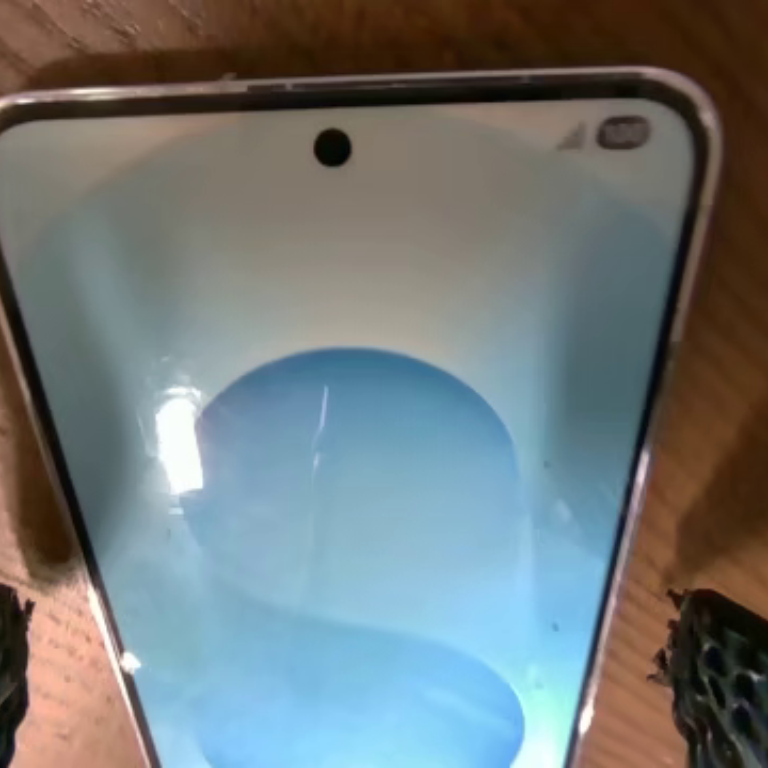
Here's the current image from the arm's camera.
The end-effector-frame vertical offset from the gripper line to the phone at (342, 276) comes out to 4.9 centimeters up.
